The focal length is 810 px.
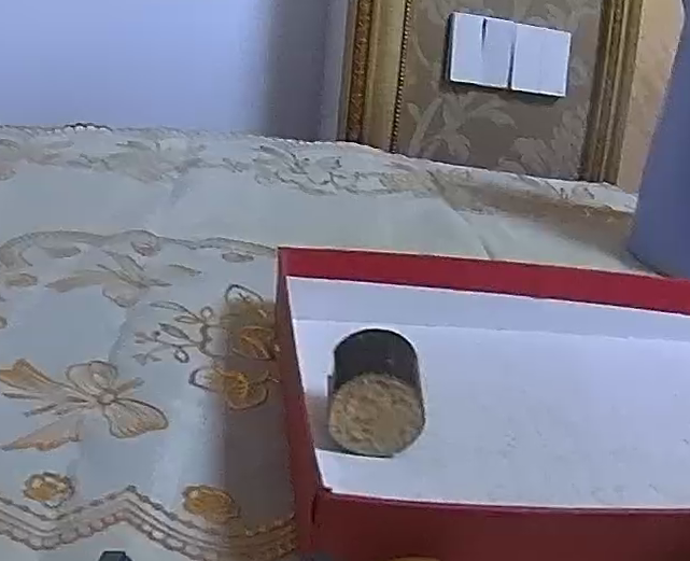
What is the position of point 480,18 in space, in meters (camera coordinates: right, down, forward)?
(0.181, -0.337, 0.990)

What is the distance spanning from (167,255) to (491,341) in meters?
0.185

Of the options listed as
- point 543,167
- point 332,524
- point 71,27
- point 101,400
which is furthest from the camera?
point 543,167

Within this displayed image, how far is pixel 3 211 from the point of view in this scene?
487mm

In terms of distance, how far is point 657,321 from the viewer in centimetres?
40.9

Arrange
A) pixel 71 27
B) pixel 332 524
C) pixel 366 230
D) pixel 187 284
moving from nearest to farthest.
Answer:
pixel 332 524 → pixel 187 284 → pixel 366 230 → pixel 71 27

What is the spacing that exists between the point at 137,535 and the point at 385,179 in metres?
0.483

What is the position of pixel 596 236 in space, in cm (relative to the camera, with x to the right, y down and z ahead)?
(19.6, -3.7, 60.2)

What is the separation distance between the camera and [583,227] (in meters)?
0.623

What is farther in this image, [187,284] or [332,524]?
[187,284]

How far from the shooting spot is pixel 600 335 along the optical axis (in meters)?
0.404

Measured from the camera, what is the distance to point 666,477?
292 millimetres

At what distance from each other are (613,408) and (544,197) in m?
0.387

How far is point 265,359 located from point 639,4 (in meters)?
0.927

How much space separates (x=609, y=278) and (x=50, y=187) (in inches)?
14.87

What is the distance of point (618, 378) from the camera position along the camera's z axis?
36.5cm

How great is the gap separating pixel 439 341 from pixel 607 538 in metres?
0.169

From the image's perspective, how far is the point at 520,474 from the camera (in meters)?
0.280

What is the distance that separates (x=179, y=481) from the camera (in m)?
0.249

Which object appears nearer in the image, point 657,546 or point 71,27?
point 657,546

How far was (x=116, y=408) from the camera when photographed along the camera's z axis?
11.25 inches

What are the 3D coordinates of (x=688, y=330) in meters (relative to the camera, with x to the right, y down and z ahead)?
(0.190, 0.022, 0.413)
